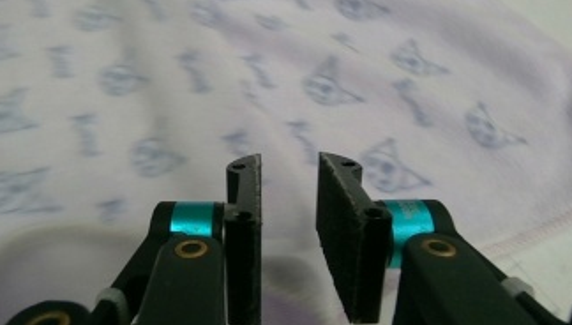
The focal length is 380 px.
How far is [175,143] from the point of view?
17.3cm

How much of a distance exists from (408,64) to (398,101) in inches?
1.17

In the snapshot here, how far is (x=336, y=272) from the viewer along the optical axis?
98mm

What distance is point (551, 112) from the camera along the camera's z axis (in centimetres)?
21.7

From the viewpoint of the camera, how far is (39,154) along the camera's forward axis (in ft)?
0.532

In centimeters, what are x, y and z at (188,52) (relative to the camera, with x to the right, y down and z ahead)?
(-5.3, -6.0, 20.5)

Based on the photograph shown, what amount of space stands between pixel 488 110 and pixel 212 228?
0.182 meters

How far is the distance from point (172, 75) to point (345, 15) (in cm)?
11.2

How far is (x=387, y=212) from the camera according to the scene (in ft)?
0.273

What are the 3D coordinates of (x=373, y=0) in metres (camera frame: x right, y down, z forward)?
(0.054, -0.100, 0.247)

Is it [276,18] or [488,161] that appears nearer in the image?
[488,161]

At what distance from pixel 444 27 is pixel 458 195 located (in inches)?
4.60

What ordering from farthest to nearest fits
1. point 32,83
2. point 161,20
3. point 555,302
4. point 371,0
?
1. point 371,0
2. point 161,20
3. point 32,83
4. point 555,302

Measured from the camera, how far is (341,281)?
0.094 metres

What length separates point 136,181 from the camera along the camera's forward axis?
0.161 meters

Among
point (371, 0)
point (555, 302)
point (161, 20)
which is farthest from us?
point (371, 0)

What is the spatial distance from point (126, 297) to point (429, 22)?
0.239m

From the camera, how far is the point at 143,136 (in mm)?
172

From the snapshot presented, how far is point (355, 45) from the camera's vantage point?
0.226m

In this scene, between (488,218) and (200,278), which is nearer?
(200,278)

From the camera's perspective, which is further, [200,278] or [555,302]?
[555,302]

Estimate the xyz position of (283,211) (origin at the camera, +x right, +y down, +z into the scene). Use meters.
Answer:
(-0.002, 0.021, 0.166)

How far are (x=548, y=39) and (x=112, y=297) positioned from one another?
0.928 feet
